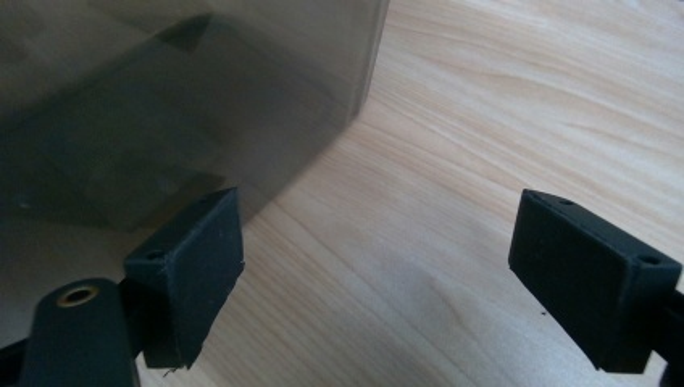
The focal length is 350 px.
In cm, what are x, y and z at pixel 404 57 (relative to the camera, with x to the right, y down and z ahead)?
(3.4, -7.3, 18.8)

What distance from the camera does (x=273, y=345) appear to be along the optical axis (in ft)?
0.377

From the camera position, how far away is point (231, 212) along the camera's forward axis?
91 mm

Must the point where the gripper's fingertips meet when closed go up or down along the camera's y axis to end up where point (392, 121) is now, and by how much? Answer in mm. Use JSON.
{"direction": "up", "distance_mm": 40}

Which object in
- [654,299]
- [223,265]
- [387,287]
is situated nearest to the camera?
[654,299]

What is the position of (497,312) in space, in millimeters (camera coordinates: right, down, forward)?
(54, 41, 120)

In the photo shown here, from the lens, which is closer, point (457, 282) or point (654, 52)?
point (457, 282)

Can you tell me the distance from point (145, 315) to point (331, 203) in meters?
0.086

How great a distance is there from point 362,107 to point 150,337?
12.9 cm

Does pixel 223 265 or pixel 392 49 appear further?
pixel 392 49

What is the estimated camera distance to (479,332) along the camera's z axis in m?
0.117

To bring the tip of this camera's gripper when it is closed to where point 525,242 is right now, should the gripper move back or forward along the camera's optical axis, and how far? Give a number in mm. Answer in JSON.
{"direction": "back", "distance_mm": 21}

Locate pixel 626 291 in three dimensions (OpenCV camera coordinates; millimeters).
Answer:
(53, 18, 64)

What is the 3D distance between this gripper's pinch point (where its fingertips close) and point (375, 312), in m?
0.035

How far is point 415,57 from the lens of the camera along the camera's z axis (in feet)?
0.618

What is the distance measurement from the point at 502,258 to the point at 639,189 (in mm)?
71

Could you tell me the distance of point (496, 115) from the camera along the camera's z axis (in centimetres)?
16.7

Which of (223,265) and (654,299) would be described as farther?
(223,265)

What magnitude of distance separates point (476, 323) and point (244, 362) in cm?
7.8

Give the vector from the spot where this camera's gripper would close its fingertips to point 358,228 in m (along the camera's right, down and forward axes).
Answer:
(-0.002, 0.007, 0.024)

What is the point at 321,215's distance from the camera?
5.49 inches

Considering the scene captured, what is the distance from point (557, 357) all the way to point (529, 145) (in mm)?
88

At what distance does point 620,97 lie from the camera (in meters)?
0.173

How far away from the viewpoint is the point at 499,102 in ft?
0.561

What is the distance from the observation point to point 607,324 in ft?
0.223

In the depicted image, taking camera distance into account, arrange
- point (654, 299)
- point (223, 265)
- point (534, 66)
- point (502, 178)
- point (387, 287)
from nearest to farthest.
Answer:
point (654, 299)
point (223, 265)
point (387, 287)
point (502, 178)
point (534, 66)

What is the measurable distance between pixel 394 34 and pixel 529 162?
0.338 feet
